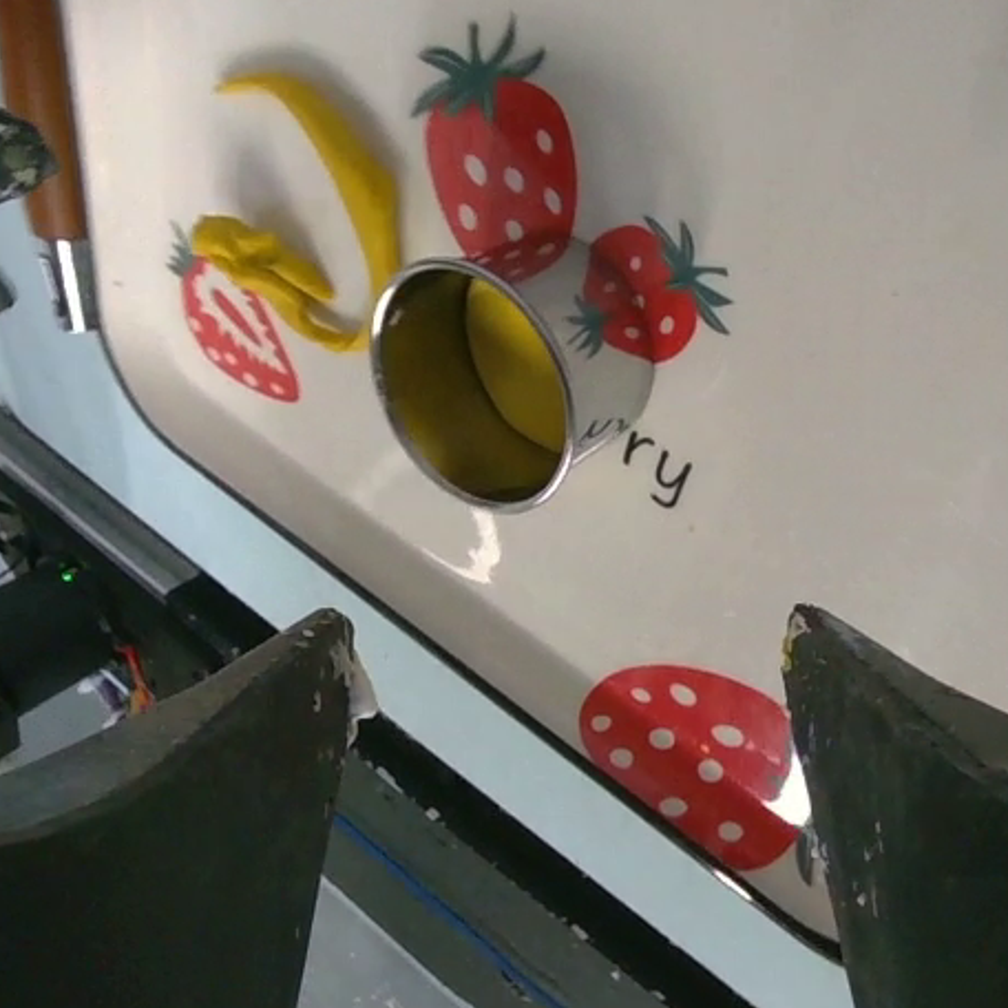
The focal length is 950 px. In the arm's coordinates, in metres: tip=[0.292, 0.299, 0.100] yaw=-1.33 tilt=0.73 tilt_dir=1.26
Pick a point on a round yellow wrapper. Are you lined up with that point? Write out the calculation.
Round yellow wrapper: at (522, 363)
Where the gripper would land if lowered straight down: (807, 436)
Offset right in the image: about -0.074 m
Offset up in the image: about 0.002 m
Image right, in the arm's axes = (cos(yaw), sin(yaw)) = (cos(-1.33), sin(-1.33)) = (0.238, -0.971)
Image up, in the arm's axes = (-sin(yaw), cos(yaw)) = (0.971, 0.238)
Move = offset right * image right + offset up * image up = -0.074 * (0.238, -0.971) + 0.002 * (0.971, 0.238) = (-0.016, 0.072) m
New position = tip + move = (0.292, 0.299) + (-0.016, 0.072) = (0.276, 0.371) m
Distance to move = sqrt((-0.016)^2 + 0.072^2) = 0.074 m
Lined up (within 0.02 m)? 0.074 >= 0.02, so no
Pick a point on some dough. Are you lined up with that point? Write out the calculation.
Dough: at (363, 189)
Where the gripper would land if lowered straight down: (807, 436)
Offset right in the image: about -0.122 m
Offset up in the image: about 0.040 m
Image right, in the arm's axes = (cos(yaw), sin(yaw)) = (cos(-1.33), sin(-1.33)) = (0.238, -0.971)
Image up, in the arm's axes = (-sin(yaw), cos(yaw)) = (0.971, 0.238)
Move = offset right * image right + offset up * image up = -0.122 * (0.238, -0.971) + 0.040 * (0.971, 0.238) = (0.010, 0.128) m
New position = tip + move = (0.292, 0.299) + (0.010, 0.128) = (0.302, 0.427) m
Distance to move = sqrt(0.010^2 + 0.128^2) = 0.128 m
Lined up (within 0.02 m)? 0.128 >= 0.02, so no
